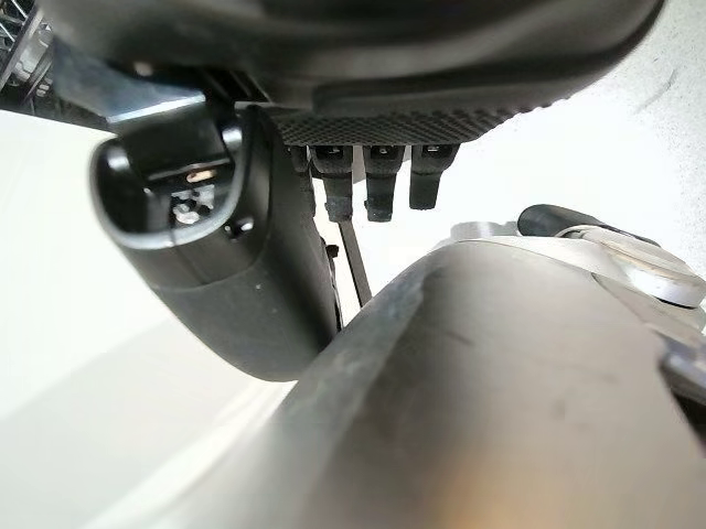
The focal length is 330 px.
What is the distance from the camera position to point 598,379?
0.09 m

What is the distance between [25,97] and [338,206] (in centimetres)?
40.3

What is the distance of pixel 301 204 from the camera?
0.209 feet

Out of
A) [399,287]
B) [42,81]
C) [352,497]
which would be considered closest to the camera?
[352,497]

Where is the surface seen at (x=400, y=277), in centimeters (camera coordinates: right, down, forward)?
(1.8, 0.1, 11.9)

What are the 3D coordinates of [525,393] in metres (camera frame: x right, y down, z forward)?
(0.038, 0.027, 0.073)

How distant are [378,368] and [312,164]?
9.4 centimetres

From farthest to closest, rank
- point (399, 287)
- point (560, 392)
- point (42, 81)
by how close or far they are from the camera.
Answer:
point (42, 81), point (399, 287), point (560, 392)

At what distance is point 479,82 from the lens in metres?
0.05

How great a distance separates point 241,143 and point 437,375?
0.06m

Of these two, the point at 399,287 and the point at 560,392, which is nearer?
the point at 560,392

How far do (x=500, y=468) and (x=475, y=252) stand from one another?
0.248 ft

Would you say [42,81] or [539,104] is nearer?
[539,104]

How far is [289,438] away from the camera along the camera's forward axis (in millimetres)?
66

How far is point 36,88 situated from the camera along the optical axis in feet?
1.13

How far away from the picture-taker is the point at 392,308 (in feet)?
0.30

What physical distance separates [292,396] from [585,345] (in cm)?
8.2

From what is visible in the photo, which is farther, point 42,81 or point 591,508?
point 42,81

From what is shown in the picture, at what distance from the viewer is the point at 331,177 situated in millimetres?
144

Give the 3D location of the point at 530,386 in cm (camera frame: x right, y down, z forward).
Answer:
(4.1, 2.6, 7.5)

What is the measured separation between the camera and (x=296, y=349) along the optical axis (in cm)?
8.0

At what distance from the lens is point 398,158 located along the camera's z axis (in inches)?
5.33

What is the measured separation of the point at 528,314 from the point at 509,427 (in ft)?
0.14
